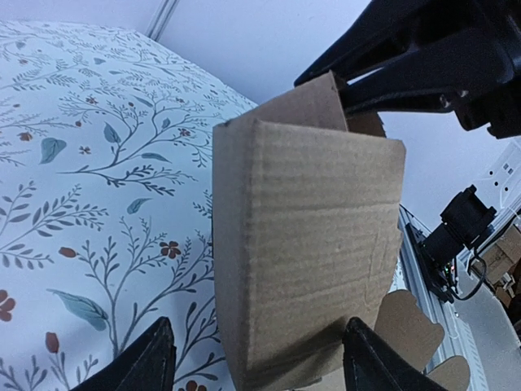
fingertips to the cardboard at (308,236) (m): 0.045
